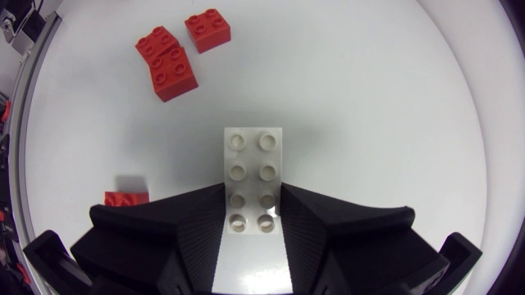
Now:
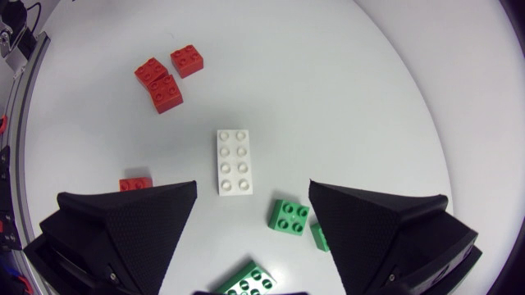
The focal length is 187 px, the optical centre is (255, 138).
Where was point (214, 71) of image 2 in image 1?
[244, 48]
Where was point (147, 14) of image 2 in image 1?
out of view
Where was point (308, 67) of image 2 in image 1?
[370, 54]
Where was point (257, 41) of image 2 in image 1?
[305, 13]
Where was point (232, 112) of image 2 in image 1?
[268, 106]
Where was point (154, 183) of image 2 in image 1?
[151, 198]
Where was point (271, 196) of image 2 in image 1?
hidden
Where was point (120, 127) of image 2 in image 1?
[113, 118]
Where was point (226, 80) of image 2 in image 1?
[262, 59]
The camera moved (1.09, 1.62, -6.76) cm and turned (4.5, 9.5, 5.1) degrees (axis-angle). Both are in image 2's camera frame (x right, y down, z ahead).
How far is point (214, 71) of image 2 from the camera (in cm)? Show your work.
Same point in image 1: (244, 48)
Lens distortion: too large to triangulate
Depth: about 22.1 cm
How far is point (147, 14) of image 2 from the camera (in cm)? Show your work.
Same point in image 1: out of view, so can't triangulate
Depth: about 23.3 cm
